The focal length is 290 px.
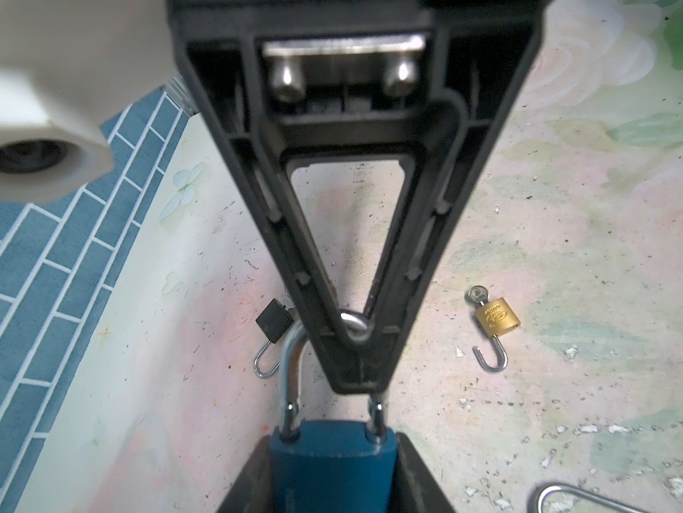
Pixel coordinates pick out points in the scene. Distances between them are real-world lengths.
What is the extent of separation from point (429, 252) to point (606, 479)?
17.8 cm

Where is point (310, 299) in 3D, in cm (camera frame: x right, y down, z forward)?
(-0.8, 1.0, 6.9)

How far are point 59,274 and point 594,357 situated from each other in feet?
2.089

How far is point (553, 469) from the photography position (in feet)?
0.509

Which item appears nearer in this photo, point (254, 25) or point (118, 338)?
point (254, 25)

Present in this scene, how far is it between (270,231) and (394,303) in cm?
3.4

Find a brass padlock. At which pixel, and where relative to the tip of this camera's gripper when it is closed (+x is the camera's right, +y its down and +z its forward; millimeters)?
(497, 317), offset (109, -19, 105)

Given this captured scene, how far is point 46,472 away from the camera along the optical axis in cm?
33.3

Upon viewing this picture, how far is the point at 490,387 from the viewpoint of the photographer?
18.5 centimetres

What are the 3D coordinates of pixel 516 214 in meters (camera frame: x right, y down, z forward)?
(0.136, -0.029, 0.232)

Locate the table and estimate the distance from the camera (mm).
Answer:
(598, 222), 206 mm

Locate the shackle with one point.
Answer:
[292, 368]

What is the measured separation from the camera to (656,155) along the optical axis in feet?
0.695

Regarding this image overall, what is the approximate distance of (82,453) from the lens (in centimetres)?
32.0

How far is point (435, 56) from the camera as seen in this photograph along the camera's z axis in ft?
0.170

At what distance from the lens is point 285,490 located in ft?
0.252

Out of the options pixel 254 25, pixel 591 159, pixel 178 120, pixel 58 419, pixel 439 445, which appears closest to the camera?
pixel 254 25

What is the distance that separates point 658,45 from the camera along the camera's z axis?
25.1 centimetres

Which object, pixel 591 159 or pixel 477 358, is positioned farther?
pixel 591 159

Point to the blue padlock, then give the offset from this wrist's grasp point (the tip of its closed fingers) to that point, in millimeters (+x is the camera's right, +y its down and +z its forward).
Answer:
[332, 457], offset (2, -7, -14)
